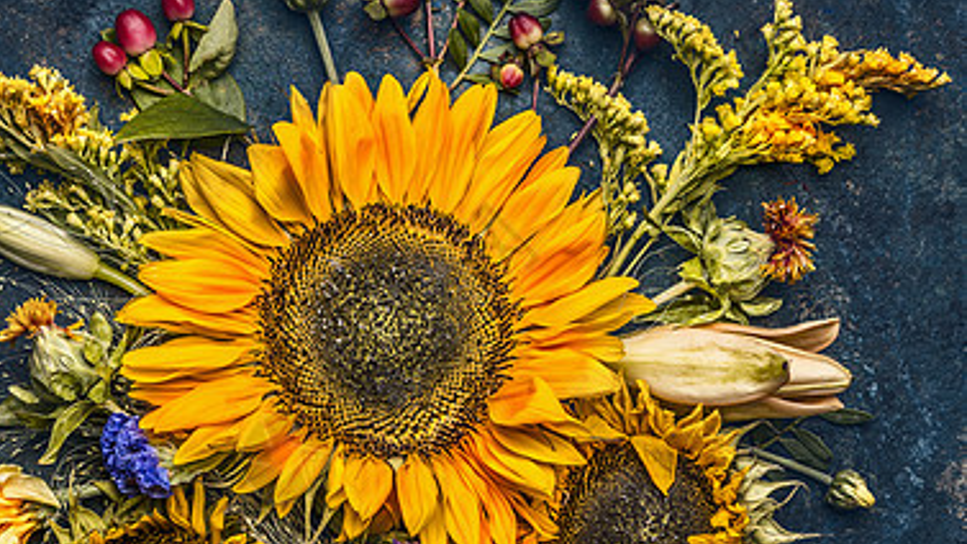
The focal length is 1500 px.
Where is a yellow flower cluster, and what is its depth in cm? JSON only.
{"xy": [809, 98], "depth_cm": 46.1}
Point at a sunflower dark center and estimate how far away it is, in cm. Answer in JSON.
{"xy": [386, 329], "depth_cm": 44.1}
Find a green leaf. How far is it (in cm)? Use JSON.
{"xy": [180, 121], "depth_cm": 46.0}
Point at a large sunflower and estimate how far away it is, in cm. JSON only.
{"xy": [383, 311], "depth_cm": 44.1}
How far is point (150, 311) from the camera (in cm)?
43.4
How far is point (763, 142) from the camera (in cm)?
46.1
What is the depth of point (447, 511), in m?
0.45
